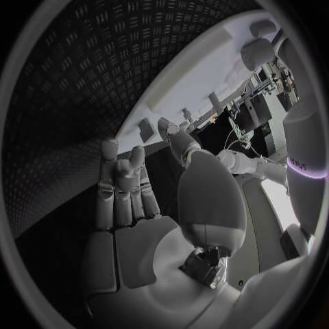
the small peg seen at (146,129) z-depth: 4 inches
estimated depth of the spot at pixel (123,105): 3 inches
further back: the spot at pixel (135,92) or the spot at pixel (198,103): The spot at pixel (198,103)
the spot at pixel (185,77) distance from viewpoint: 3 inches
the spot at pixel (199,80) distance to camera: 3 inches
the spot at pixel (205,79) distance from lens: 3 inches
